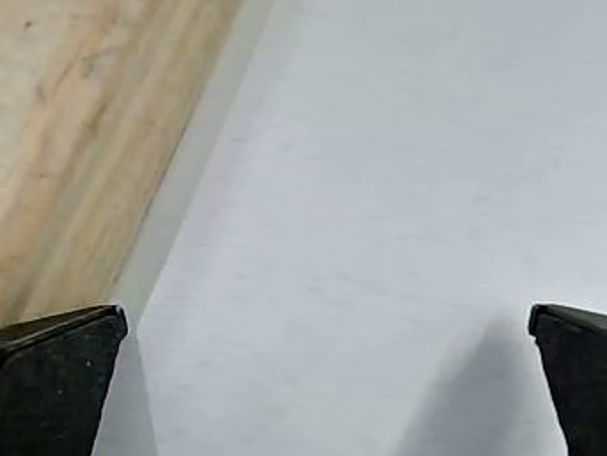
Question: between the point at [261, 419] and the point at [414, 112] which is further from camera
Answer: The point at [414, 112], I'd say.

Question: From the camera, how far is the point at [543, 267]?
Answer: Close to 4.4 inches.

Question: Need to know the nearer one: the point at [75, 440] or the point at [338, 281].
Answer: the point at [75, 440]

Question: What is the depth value of the point at [203, 64]?
Answer: 4.9 inches from the camera.

Question: Quick one: depth of the point at [460, 141]?
Answer: Its depth is about 4.8 inches.

